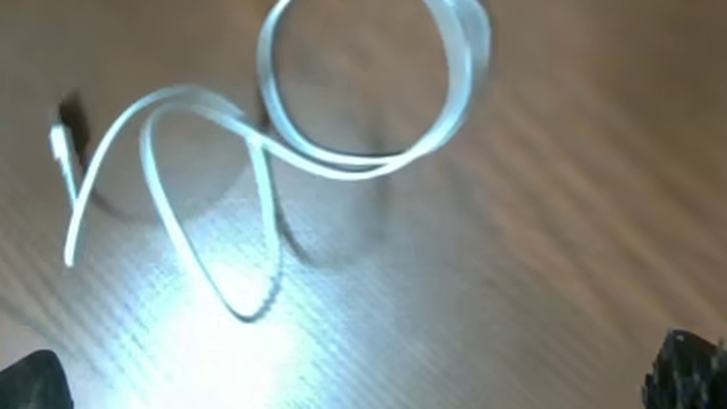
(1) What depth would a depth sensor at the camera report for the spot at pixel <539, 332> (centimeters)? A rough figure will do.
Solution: 27 cm
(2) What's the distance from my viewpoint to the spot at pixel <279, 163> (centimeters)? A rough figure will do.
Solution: 29 cm
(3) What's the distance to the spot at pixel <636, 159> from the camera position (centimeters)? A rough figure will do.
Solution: 26 cm
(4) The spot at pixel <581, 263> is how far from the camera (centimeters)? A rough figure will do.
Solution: 27 cm
